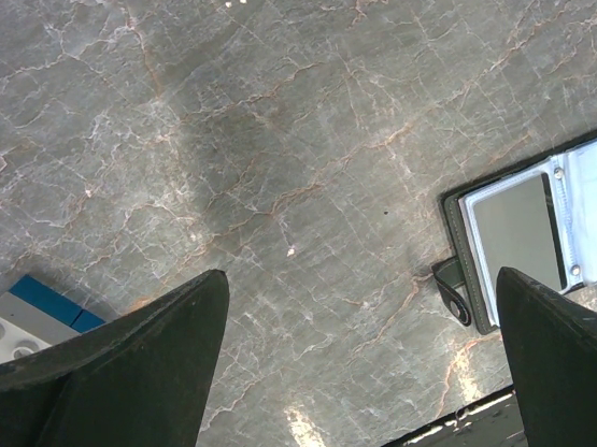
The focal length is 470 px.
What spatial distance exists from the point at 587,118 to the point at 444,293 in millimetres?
142

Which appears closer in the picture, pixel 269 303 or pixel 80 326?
pixel 80 326

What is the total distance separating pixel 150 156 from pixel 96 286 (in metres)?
0.076

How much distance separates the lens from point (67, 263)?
10.12 inches

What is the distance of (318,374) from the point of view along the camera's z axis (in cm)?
29.6

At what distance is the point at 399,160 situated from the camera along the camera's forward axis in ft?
0.855

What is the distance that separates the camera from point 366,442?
316 mm

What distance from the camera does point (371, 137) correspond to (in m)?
0.255

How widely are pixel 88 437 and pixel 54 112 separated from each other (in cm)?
19.4

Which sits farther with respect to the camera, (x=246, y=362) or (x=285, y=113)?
(x=246, y=362)

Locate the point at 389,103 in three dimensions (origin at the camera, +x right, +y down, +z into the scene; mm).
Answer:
(50, -66, 250)

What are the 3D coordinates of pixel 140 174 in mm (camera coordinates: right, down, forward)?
(-78, -25, 248)

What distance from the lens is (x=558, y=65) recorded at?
25.4 cm

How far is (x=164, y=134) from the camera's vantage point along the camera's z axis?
243 mm

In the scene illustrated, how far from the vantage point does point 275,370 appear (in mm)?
291

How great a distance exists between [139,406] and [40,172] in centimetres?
18.3

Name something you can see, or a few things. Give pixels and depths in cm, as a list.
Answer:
- blue ridged block [5, 331]: 22.3 cm
